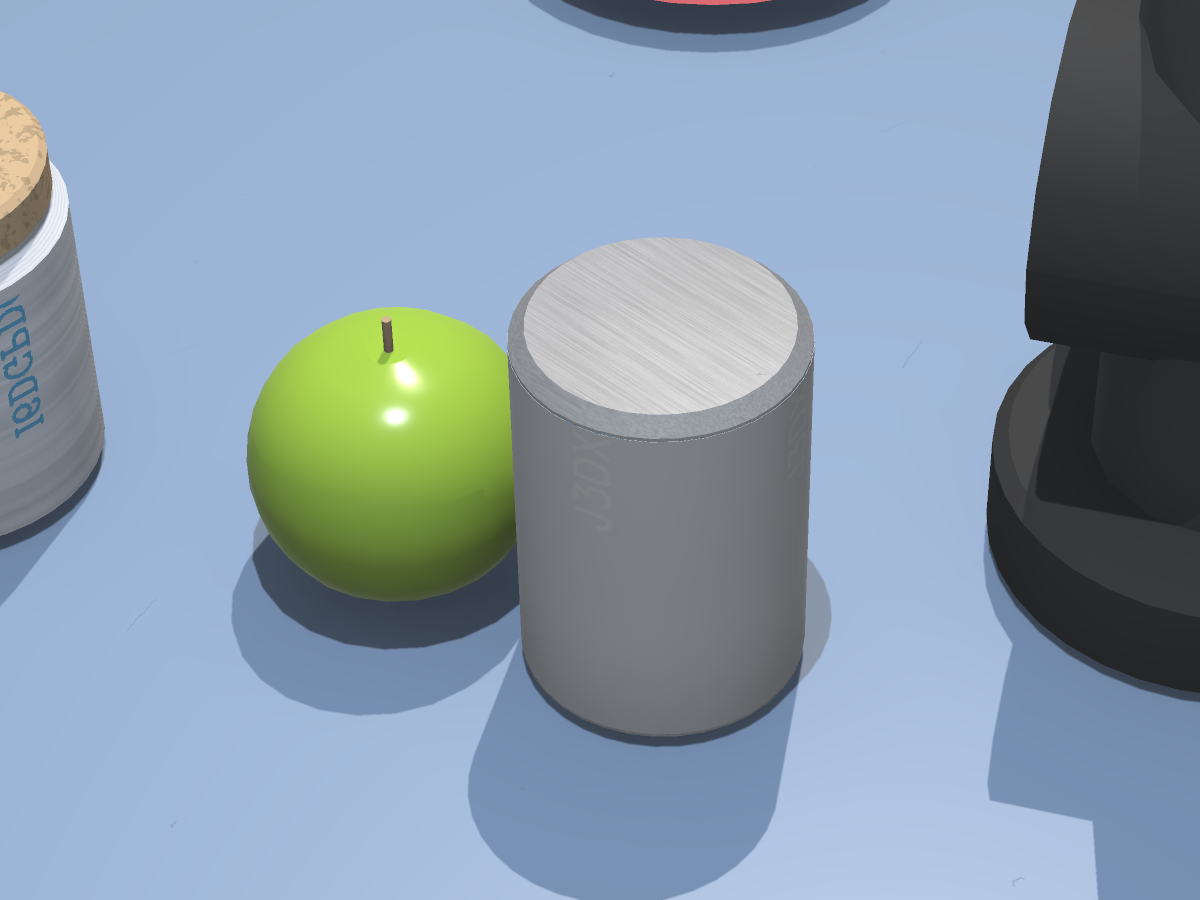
### How far does the spot at (614, 637) lie from the point of view of this shot?
A. 82 cm B. 126 cm
A.

### The can at pixel (661, 483) from the spot at (396, 501), distance?
A. 4 cm B. 9 cm
B.

### Estimate how far from the lens the can at pixel (661, 483) is.
A. 11 cm B. 78 cm C. 41 cm D. 22 cm
B.

### I'd like the distance from the camera to the spot at (396, 501).
A. 84 cm B. 326 cm C. 42 cm D. 165 cm
A.

### i need the depth for the spot at (744, 242)
A. 99 cm B. 217 cm
A.

### Estimate the distance from the camera to the spot at (620, 575).
A. 138 cm B. 80 cm
B.

